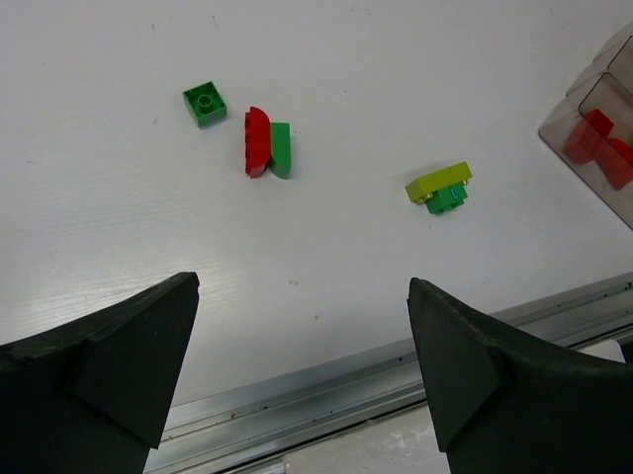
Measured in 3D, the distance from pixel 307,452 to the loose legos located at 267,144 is 28.8 cm.
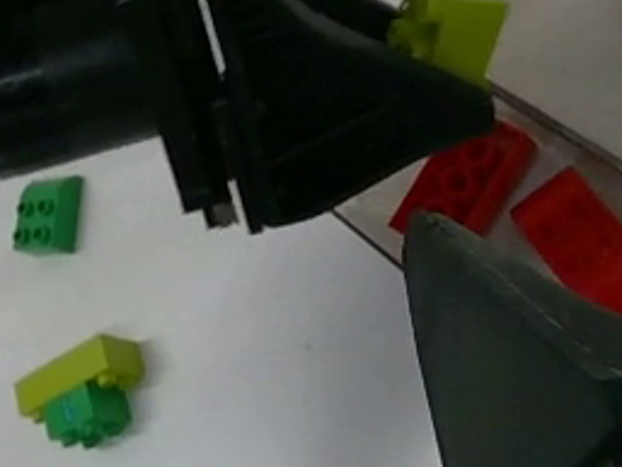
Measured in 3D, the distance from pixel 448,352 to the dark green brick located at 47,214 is 44.1 cm.
